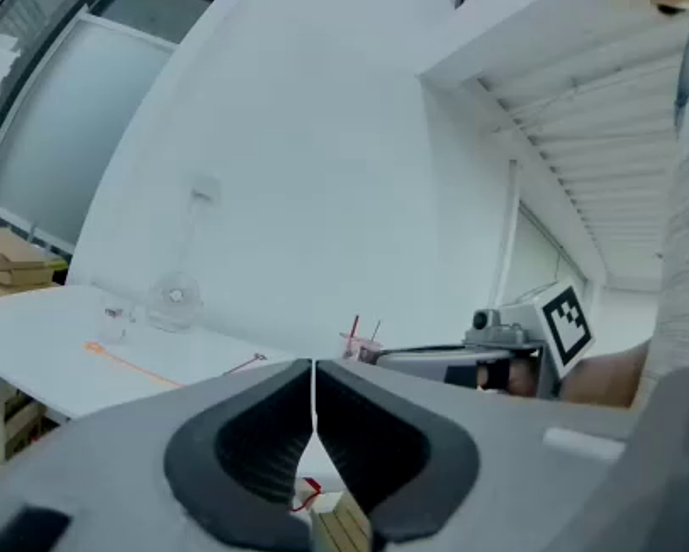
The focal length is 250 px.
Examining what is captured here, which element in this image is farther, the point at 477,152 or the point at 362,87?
the point at 477,152

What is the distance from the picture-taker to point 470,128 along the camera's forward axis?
1.551m

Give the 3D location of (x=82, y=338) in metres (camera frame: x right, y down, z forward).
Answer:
(-0.559, 0.162, 0.394)

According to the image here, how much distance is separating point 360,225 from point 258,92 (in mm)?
748

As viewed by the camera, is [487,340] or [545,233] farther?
[545,233]

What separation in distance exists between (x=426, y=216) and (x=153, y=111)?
1.391 meters

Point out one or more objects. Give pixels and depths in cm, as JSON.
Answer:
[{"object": "orange stick", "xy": [129, 362], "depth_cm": 42.9}]

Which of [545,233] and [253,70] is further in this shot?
[545,233]

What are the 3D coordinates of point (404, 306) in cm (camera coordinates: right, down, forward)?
(31.9, 16.4, 136.5)

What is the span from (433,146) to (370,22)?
2.776 ft

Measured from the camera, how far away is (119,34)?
0.703 metres

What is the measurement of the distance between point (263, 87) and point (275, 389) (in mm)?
1194

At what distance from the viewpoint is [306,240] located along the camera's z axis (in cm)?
105.7

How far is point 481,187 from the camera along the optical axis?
163.5 cm

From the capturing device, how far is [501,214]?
5.894 feet

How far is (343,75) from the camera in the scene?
104.3cm

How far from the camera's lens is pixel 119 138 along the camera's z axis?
855 mm

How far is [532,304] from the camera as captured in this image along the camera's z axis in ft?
0.604
